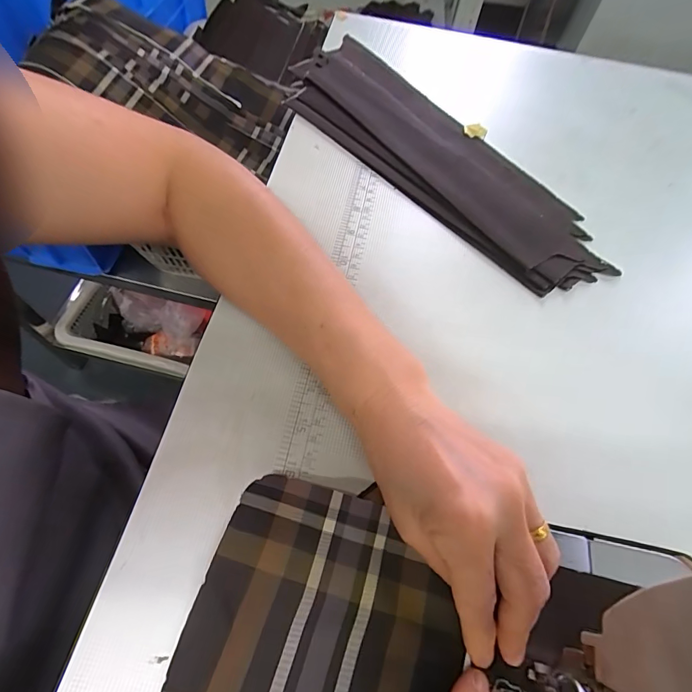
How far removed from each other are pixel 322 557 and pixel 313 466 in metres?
0.046

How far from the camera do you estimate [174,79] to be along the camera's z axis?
0.454m

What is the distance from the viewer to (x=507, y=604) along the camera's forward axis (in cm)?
17.5

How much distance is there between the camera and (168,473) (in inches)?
8.80

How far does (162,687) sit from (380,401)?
15.8 centimetres

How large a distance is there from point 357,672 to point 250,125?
53.2 centimetres

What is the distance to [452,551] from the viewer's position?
0.162 m

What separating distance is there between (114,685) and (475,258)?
0.320m

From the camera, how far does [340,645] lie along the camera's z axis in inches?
7.53

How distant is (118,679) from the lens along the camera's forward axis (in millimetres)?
180

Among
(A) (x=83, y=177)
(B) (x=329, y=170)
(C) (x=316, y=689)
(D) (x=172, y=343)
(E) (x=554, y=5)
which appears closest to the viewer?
(C) (x=316, y=689)

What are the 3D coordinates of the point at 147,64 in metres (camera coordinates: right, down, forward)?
(-0.214, -0.303, 0.434)

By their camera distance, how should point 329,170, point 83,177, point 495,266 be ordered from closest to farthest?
point 83,177, point 495,266, point 329,170

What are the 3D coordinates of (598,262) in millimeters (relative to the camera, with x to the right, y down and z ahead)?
(196, -65, 316)

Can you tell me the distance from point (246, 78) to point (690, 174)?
48.5cm

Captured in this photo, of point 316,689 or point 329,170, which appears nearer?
point 316,689

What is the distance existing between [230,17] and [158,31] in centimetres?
27.7

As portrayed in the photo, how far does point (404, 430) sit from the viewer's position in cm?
19.2

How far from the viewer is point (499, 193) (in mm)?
330

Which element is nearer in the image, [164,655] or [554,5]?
[164,655]

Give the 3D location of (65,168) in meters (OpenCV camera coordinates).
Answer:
(-0.149, -0.094, 0.214)

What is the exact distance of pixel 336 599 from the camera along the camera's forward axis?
0.652ft

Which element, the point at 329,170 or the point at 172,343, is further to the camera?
the point at 172,343
